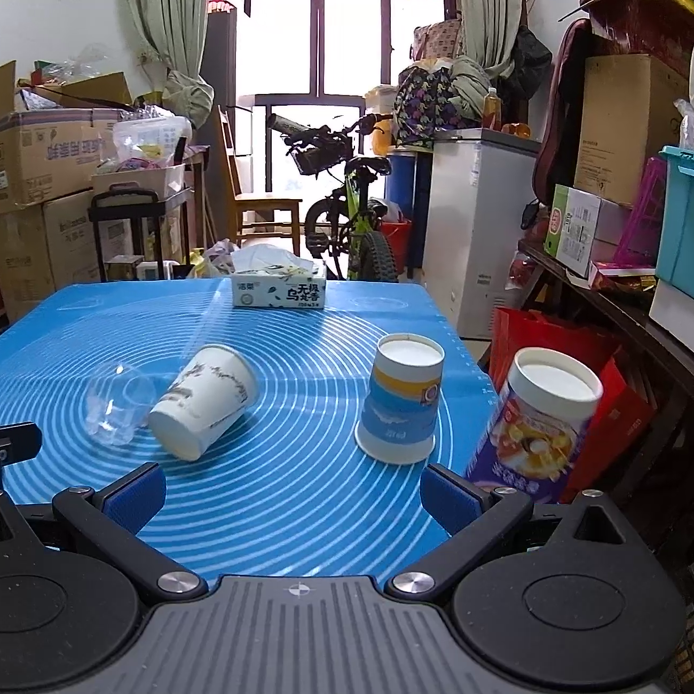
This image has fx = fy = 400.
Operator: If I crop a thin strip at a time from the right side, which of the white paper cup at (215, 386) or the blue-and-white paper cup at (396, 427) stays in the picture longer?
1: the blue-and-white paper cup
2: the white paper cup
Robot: 2
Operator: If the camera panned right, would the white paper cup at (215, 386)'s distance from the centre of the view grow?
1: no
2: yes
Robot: 2
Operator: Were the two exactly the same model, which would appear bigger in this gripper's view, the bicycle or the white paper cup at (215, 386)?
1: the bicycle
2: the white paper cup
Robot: 2
